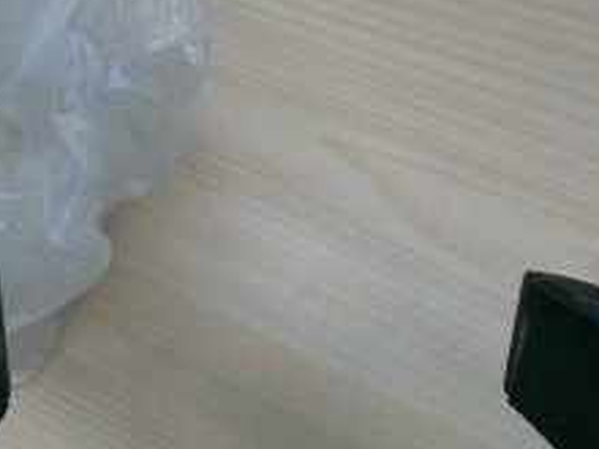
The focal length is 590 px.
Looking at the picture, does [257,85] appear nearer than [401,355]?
No

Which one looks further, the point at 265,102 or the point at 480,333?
the point at 265,102

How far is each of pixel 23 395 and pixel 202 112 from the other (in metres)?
0.111

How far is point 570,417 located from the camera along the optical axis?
0.090 meters

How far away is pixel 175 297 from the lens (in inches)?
6.99

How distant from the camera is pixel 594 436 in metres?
0.085

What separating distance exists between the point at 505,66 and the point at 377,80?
4.5cm

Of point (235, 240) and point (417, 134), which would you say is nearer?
point (235, 240)

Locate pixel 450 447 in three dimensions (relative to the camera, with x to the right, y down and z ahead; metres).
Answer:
(0.041, 0.061, 0.166)

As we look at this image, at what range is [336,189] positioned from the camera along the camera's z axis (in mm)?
198

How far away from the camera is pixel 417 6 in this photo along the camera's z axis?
0.234 meters

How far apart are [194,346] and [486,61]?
14.3 centimetres

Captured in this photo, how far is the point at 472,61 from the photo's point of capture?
0.735 feet

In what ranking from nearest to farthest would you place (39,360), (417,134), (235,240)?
(39,360) < (235,240) < (417,134)

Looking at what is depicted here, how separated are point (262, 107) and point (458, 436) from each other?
12.2 centimetres

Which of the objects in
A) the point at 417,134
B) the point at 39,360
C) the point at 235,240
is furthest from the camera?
the point at 417,134

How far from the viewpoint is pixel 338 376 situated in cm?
17.2

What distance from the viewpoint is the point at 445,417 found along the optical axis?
0.170m

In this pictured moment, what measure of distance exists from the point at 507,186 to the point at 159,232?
4.44 inches

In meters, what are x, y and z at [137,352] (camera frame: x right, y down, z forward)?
(-0.048, 0.038, 0.169)

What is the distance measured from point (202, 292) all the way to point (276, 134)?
0.061 meters

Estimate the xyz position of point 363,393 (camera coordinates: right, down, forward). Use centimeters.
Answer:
(1.8, 4.8, 17.0)

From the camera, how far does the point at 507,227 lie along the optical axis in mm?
197
